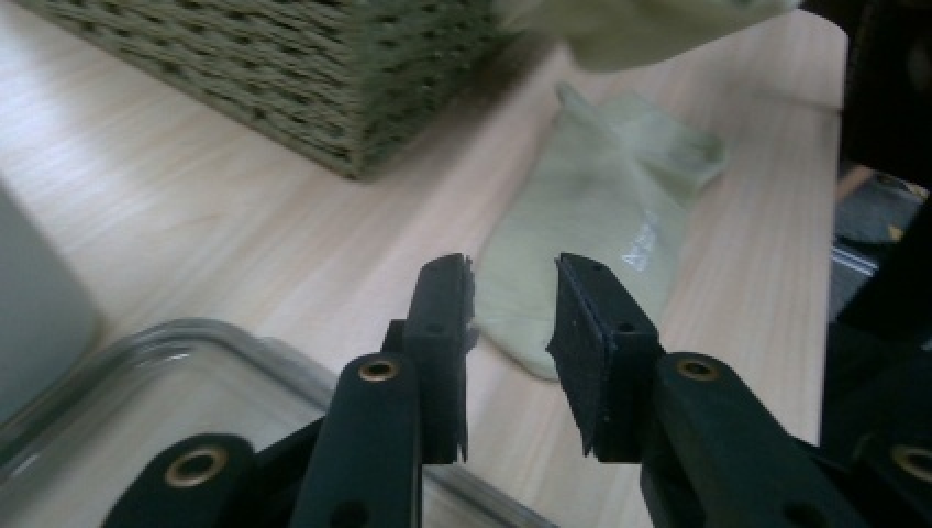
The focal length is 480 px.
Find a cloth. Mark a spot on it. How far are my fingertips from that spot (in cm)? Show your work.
Where the fingertips would meet: pixel (507, 295), depth ≈ 11.4 cm
Cloth: pixel (625, 168), depth ≈ 24.0 cm
Forward = object depth - fingertip depth = 24.0 - 11.4 = 12.6 cm
Right of the fingertips ≈ 7.0 cm
Down from the fingertips ≈ -5.6 cm
Total distance = √(forward² + right² + down²) = √(12.6² + 7.0² + (-5.6)²) = 15.5 cm
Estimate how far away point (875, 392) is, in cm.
23.5
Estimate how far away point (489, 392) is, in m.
0.16
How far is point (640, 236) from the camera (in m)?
0.21
